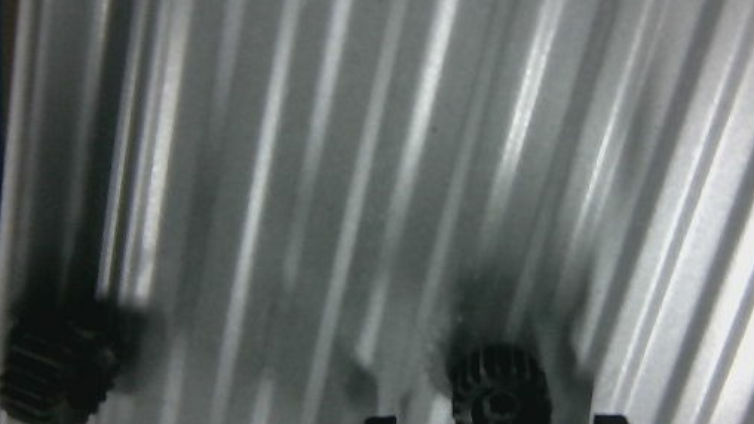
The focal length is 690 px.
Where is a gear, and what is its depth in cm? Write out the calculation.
Position in the image: (502, 408)
Opposite edges: (453, 403), (548, 395)
Apparent size = √((548 - 453)² + (403 - 395)²) = 95 px
Actual size ≈ 2.1 cm
Distance = focal length · actual size / apparent size = 690 · 2.1 / 95 = 15.3 cm
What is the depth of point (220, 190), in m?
0.146
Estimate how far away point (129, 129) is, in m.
0.142
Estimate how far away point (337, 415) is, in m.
0.160
